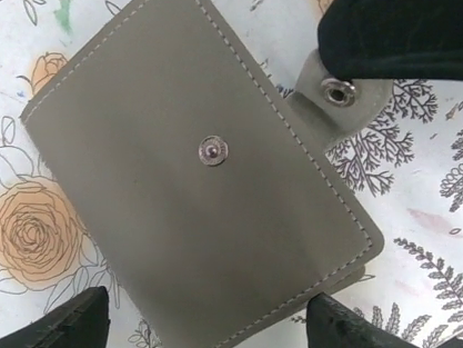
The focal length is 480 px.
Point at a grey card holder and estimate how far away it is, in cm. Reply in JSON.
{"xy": [233, 229], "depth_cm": 13.9}
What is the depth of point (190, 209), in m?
0.143
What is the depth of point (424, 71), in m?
0.091
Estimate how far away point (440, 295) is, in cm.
15.4
